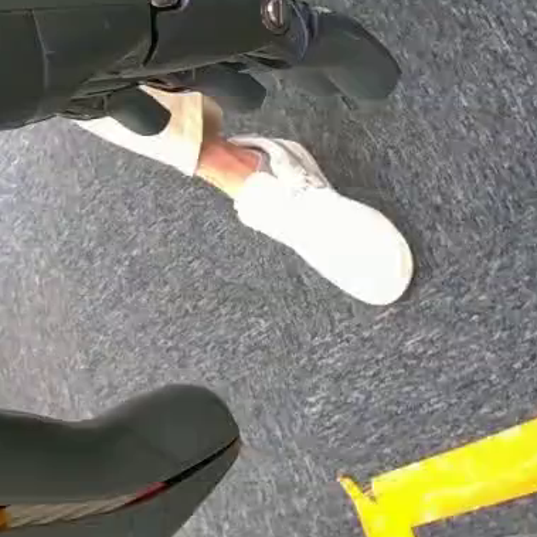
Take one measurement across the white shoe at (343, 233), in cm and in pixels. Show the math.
Physical span ~ 20.8 cm
Edge pixels: (255, 173), (410, 278)
Apparent span = sqrt((410 - 255)**2 + (278 - 173)**2) = 187 px
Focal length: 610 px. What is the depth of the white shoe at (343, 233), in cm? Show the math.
Distance from the camera = focal length * physical span / apparent span = 610 * 20.8 / 187 = 67.9 cm
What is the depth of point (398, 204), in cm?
69.7
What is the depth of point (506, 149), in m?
0.617
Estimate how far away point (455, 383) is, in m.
0.633
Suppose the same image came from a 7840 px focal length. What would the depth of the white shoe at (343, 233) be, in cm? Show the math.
Distance from the camera = focal length * physical span / apparent span = 7840 * 20.8 / 187 = 872.0 cm
